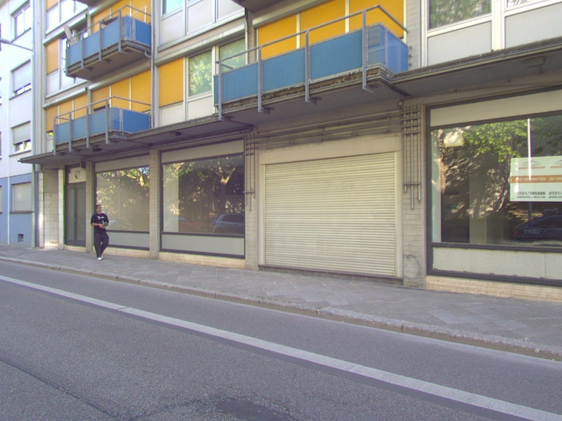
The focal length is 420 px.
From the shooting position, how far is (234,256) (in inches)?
430

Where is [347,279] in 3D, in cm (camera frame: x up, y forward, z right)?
(-140, 904, 139)

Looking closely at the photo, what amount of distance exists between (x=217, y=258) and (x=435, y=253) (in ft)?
18.2

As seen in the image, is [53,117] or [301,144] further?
[53,117]

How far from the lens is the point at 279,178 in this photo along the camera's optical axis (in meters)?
10.1

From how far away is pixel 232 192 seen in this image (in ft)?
70.4

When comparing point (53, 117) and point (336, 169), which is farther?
point (53, 117)

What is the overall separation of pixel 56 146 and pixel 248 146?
778 cm

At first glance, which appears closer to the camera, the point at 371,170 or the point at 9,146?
the point at 371,170

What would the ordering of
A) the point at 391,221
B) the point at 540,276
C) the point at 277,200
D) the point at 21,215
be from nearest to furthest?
the point at 540,276 < the point at 391,221 < the point at 277,200 < the point at 21,215

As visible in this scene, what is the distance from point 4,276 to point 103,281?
294cm

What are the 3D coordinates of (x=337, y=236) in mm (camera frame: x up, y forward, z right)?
(-536, 9231, 1197)

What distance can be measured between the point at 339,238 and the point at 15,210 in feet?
57.9

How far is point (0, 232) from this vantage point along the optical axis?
67.0ft

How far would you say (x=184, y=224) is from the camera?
18740mm

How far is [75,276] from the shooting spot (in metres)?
10.8

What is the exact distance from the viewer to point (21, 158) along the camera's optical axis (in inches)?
739

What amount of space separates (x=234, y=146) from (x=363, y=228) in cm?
412

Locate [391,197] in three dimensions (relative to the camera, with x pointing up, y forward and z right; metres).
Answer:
(0.25, 8.56, 2.16)

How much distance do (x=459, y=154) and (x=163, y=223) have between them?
901 centimetres

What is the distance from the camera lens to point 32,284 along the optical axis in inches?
370

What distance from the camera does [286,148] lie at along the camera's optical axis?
10.00m

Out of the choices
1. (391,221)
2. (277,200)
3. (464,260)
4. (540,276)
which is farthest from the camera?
(277,200)
